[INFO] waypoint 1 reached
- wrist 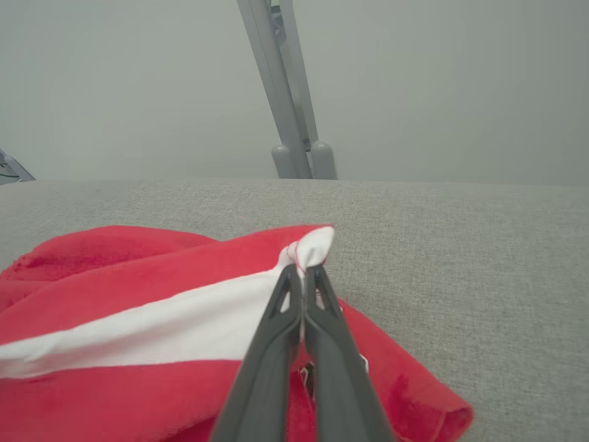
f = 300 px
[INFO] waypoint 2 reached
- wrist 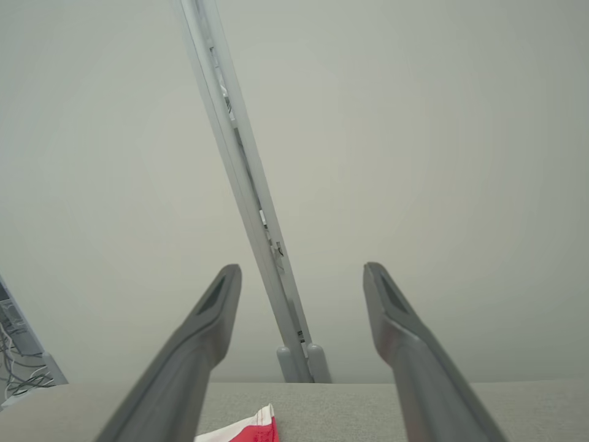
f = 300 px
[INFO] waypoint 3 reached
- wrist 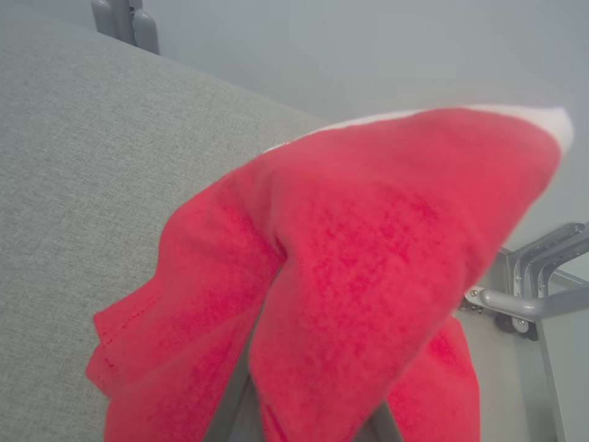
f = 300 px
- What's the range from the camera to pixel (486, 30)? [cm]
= 40.9
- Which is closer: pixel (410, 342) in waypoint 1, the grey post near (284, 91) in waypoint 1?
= pixel (410, 342) in waypoint 1
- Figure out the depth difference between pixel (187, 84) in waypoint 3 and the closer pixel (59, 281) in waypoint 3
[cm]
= 13.3
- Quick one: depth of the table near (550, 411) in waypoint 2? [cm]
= 29.9
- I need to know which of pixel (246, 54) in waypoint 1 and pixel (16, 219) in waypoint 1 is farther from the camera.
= pixel (246, 54) in waypoint 1
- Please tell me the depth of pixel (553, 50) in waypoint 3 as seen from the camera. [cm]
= 39.9
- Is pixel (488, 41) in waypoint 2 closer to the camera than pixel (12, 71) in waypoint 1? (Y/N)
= Y.
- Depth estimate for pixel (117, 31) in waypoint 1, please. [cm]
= 47.4
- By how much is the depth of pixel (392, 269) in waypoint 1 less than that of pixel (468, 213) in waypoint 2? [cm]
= 28.5
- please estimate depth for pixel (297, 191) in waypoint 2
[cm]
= 57.7
